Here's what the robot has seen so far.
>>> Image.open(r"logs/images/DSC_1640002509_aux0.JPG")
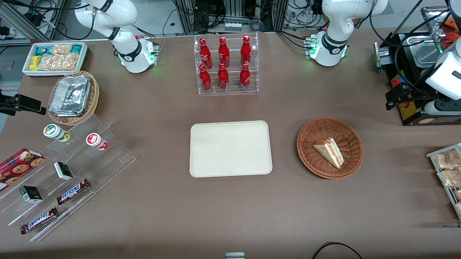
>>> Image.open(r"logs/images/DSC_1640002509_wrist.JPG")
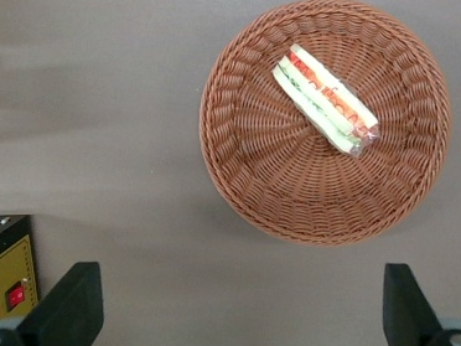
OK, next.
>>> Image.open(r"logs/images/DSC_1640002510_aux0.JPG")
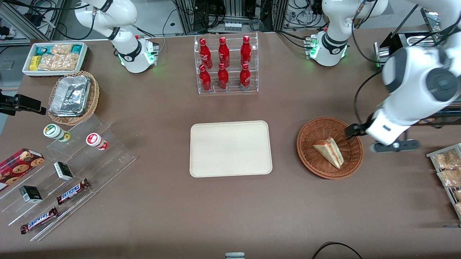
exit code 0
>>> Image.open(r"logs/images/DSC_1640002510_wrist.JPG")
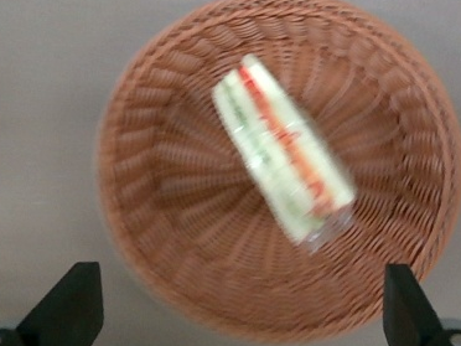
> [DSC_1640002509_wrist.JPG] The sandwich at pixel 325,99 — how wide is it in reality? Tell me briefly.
0.050 m, roughly.
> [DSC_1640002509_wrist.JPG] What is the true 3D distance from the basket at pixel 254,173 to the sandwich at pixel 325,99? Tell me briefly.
Just about 0.156 m.
